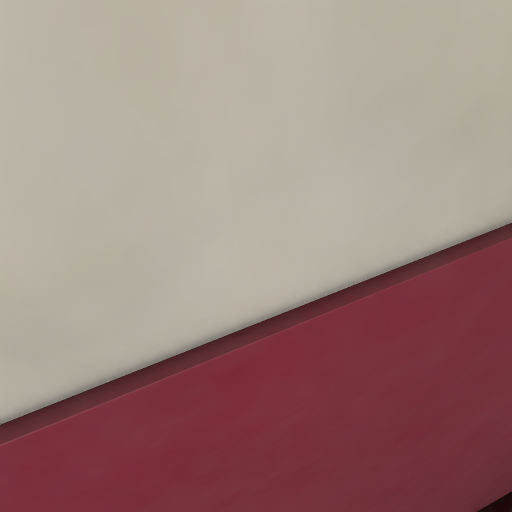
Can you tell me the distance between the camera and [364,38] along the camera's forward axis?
18.1 cm

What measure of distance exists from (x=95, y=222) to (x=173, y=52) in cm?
7.1

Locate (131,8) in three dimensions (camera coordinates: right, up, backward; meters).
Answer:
(-0.037, 0.074, -0.141)

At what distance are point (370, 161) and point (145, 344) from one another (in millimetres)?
146

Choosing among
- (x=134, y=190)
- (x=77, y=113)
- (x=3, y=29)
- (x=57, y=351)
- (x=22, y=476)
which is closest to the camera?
(x=3, y=29)

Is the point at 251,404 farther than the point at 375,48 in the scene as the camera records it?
Yes

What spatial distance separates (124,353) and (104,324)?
0.027m

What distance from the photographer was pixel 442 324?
1.173 ft

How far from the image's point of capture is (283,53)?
171 mm

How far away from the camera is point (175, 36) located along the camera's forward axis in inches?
5.98

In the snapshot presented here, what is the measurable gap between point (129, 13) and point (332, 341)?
223mm

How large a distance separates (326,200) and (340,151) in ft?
0.088

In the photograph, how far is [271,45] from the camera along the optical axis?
0.167 metres

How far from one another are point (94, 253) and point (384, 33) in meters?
0.144

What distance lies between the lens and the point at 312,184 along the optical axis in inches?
8.69

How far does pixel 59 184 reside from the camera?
0.169 m

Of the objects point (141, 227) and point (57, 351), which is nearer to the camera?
point (141, 227)

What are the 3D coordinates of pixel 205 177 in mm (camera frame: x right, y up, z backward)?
(-20, 32, -193)

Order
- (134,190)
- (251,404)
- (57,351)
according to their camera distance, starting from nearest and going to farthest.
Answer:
(134,190) < (57,351) < (251,404)

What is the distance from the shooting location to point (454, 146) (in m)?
0.246

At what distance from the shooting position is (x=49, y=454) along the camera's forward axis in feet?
0.835

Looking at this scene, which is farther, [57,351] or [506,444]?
[506,444]

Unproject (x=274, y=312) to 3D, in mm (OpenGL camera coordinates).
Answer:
(11, -33, -276)
